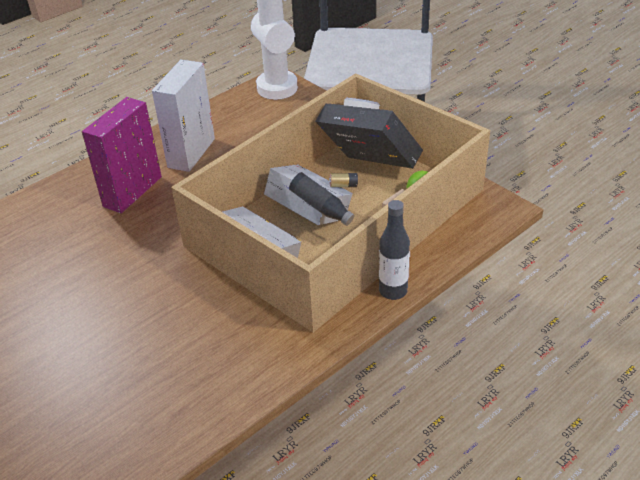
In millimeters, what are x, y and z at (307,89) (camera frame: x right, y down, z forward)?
(-36, -428, 2318)

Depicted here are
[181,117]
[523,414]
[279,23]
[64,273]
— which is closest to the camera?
[64,273]

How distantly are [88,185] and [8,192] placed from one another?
1.32m

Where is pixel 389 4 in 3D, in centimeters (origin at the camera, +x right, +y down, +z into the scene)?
(36.2, -122.8, 424.7)

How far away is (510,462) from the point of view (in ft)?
7.21

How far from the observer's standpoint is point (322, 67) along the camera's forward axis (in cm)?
289.1

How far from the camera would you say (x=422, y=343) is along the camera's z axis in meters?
2.52

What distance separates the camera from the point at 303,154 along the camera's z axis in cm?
200.9

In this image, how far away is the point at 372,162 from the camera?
6.703ft

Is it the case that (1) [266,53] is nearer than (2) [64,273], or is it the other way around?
(2) [64,273]

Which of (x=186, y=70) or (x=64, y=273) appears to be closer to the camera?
(x=64, y=273)

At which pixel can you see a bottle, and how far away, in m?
(394, 254), 1.605 m

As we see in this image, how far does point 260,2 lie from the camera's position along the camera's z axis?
2120mm

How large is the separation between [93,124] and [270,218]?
1.478ft

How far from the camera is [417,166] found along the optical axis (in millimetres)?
2024

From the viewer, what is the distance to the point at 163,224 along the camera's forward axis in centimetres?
190.0

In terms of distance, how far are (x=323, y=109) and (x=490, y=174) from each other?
1349 mm

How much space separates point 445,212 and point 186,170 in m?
0.66
